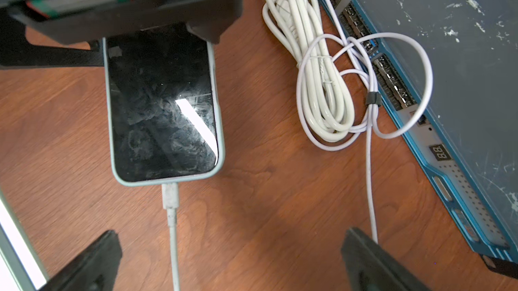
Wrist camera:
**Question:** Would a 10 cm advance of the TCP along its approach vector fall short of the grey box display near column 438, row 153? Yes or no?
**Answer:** Yes.

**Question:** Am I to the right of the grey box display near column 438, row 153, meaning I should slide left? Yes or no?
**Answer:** No.

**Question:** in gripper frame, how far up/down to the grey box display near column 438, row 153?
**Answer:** 4.9 cm down.

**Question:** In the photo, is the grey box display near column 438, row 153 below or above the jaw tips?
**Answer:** Above.

